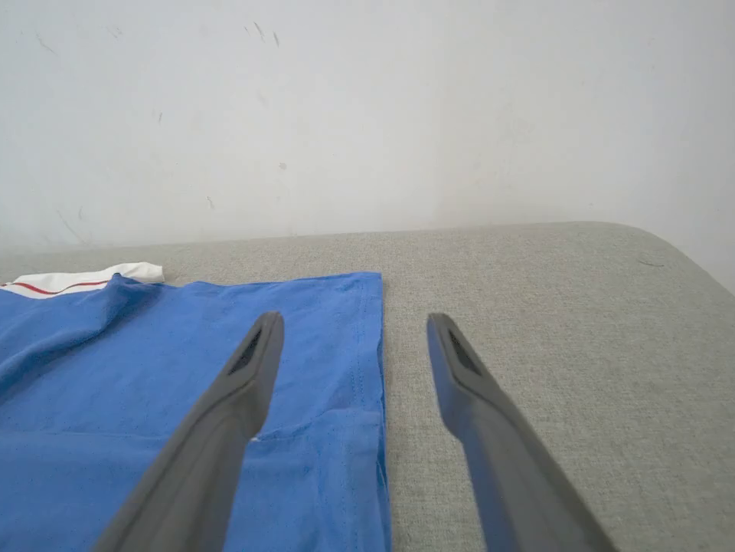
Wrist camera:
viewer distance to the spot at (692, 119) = 492 mm
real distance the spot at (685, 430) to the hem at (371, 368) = 181 mm
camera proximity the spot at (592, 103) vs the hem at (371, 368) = the hem at (371, 368)
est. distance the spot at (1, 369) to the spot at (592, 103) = 660 mm
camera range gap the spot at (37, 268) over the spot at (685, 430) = 205 mm
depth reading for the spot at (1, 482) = 197 mm
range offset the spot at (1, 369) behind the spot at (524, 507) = 192 mm
